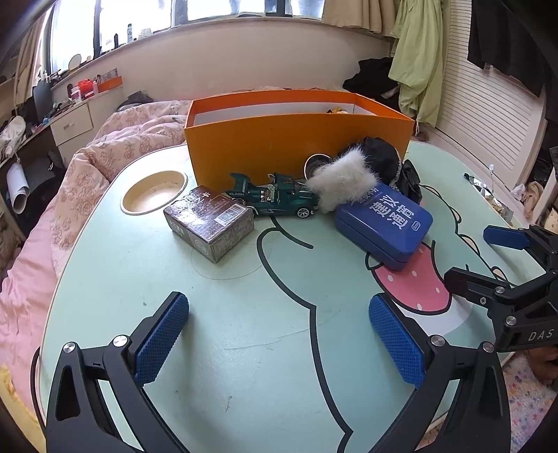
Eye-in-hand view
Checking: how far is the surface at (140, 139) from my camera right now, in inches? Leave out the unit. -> 16.6
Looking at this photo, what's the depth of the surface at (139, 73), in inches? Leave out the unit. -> 34.2
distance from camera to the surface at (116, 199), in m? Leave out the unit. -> 0.190
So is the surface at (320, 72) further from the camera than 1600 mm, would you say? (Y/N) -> N.
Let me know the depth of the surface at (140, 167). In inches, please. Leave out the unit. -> 9.5
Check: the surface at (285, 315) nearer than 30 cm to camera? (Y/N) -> Y.
